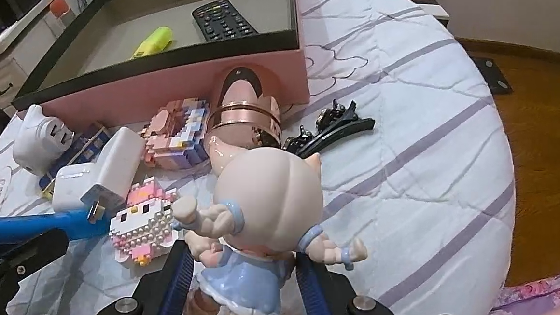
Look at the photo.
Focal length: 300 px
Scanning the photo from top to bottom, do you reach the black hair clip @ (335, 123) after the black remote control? Yes.
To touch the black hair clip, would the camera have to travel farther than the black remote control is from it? No.
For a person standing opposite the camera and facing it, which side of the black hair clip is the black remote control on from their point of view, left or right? Right.
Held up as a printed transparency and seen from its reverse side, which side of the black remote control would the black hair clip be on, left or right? Left.
